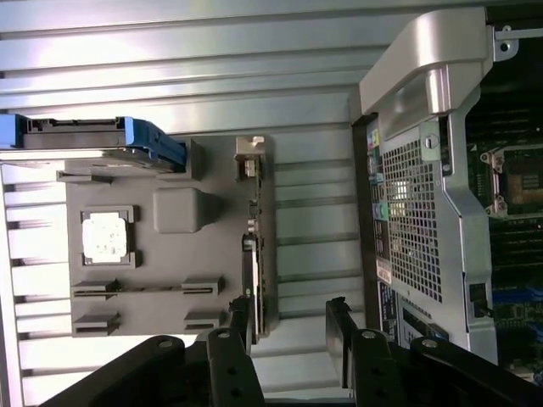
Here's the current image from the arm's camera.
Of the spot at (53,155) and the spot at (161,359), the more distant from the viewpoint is the spot at (53,155).
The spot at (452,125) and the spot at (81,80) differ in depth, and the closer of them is the spot at (452,125).
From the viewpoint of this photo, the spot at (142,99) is 35.4 cm away.
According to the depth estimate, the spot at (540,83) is 30.9 cm from the camera.
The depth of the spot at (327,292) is 35.9 cm.
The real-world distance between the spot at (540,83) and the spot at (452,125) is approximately 18.7 cm.
